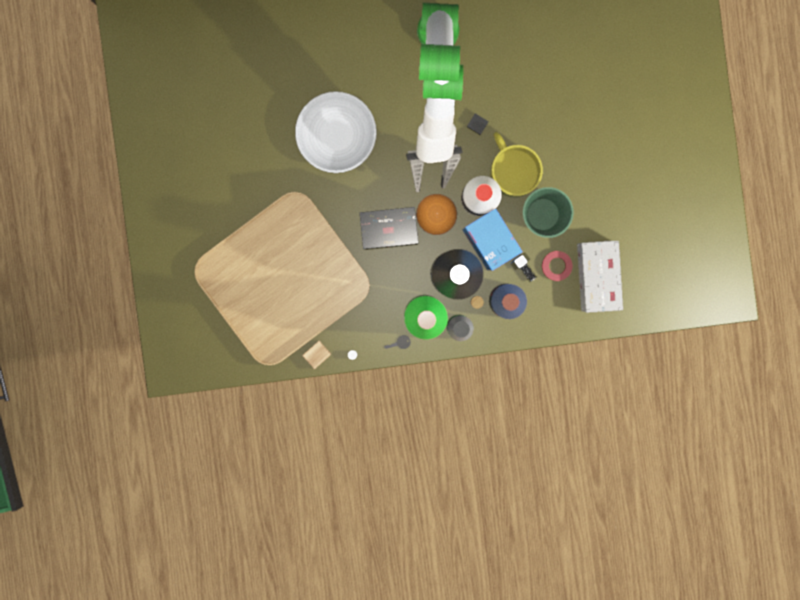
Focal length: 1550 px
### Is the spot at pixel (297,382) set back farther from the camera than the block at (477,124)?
Yes.

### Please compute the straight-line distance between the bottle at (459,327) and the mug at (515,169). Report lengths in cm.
Roughly 34 centimeters.

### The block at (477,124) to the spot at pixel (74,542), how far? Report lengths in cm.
Roughly 156 centimeters.

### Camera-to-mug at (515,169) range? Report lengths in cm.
Roughly 291 centimeters.

